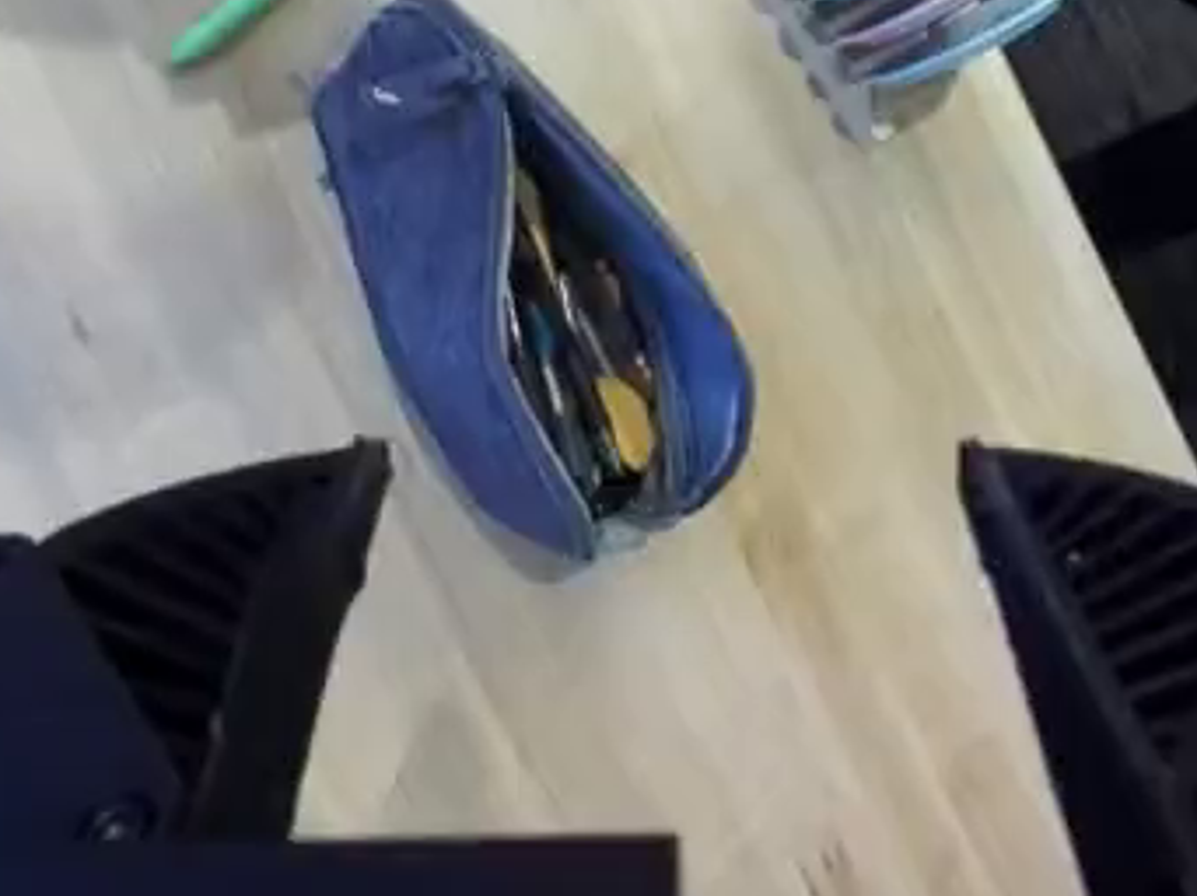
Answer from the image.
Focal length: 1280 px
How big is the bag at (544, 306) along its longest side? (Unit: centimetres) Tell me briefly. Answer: Judging from the image, the bag at (544, 306) is about 23.1 centimetres long.
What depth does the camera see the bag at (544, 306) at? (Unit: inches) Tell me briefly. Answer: From where the picture was taken, the bag at (544, 306) is about 20.4 inches away.
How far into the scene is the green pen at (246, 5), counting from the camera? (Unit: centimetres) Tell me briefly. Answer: The camera sees the green pen at (246, 5) at a depth of 50.9 centimetres.
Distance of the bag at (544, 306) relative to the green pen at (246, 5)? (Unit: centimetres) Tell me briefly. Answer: From the green pen at (246, 5) to the bag at (544, 306) it is 16.8 centimetres.
